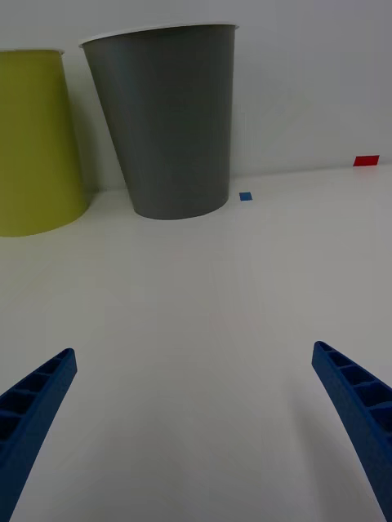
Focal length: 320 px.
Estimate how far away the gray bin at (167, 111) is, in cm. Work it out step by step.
Real size ~ 22.5 cm
Edge pixels: (157, 28), (177, 218)
Size in the image = sqrt((177 - 157)**2 + (218 - 28)**2) = 191 px
Depth = focal length * real size / size in the image = 320 * 22.5 / 191 = 37.7 cm
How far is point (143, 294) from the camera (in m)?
0.318
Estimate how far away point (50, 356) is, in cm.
25.7
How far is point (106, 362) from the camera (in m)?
0.246
